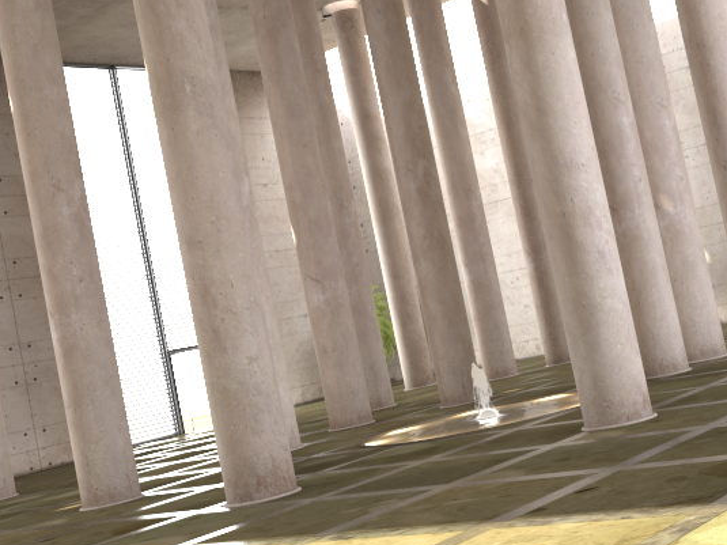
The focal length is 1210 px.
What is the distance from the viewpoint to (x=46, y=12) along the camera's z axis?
697 inches

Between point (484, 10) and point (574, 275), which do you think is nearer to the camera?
point (574, 275)

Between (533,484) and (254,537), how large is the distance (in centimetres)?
254

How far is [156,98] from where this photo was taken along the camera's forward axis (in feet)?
46.0

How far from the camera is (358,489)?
1276 cm

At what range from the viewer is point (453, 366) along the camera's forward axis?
22106 mm

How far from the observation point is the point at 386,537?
9.37m

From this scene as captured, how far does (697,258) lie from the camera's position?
66.5ft

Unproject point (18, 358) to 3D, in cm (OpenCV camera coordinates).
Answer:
(-841, 208, 3072)

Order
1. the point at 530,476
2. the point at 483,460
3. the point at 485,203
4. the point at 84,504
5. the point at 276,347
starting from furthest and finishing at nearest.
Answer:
the point at 485,203
the point at 276,347
the point at 84,504
the point at 483,460
the point at 530,476

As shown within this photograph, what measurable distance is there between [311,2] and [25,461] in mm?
13155

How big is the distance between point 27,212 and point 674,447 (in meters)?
24.0

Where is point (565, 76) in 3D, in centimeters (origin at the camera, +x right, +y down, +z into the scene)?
(231, -224, 1358)

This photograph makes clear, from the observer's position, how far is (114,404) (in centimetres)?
1735

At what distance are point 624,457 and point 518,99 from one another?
189 inches

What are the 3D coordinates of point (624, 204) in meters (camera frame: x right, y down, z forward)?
(4.16, -1.08, 18.92)

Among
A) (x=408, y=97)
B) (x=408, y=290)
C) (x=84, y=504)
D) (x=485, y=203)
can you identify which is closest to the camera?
(x=84, y=504)

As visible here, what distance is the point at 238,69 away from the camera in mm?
37817

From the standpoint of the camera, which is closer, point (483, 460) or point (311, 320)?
point (483, 460)

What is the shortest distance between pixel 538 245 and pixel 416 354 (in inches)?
198

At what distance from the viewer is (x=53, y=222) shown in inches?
683

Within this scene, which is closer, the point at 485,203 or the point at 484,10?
the point at 484,10

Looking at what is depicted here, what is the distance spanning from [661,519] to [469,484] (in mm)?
3767
